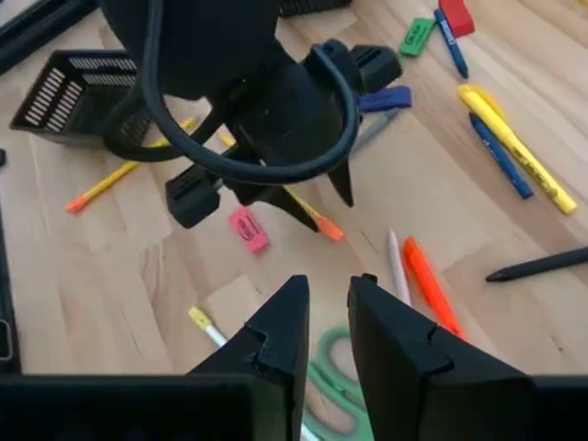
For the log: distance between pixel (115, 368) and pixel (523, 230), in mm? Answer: 359 millimeters
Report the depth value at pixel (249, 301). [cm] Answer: 34.0 centimeters
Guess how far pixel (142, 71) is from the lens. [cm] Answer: 16.1 centimeters
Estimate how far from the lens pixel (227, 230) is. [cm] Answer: 37.4 centimeters
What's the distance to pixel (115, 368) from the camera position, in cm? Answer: 35.4 centimeters
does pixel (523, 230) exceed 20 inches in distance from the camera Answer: No
